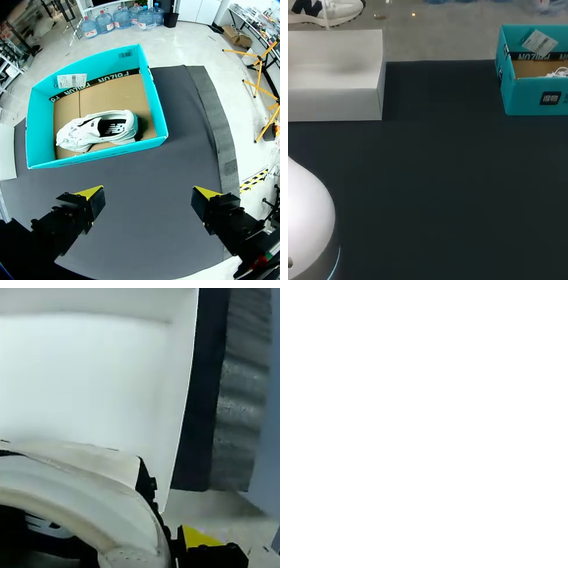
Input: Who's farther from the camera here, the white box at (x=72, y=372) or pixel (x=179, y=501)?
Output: pixel (x=179, y=501)
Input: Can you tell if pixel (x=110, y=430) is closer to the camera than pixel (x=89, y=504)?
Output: no
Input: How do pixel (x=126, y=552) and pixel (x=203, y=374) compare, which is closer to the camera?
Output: pixel (x=126, y=552)
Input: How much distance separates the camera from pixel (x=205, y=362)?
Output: around 37.9 cm
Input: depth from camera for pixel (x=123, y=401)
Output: around 36.7 cm
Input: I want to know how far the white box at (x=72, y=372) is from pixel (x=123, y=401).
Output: around 10.9 cm
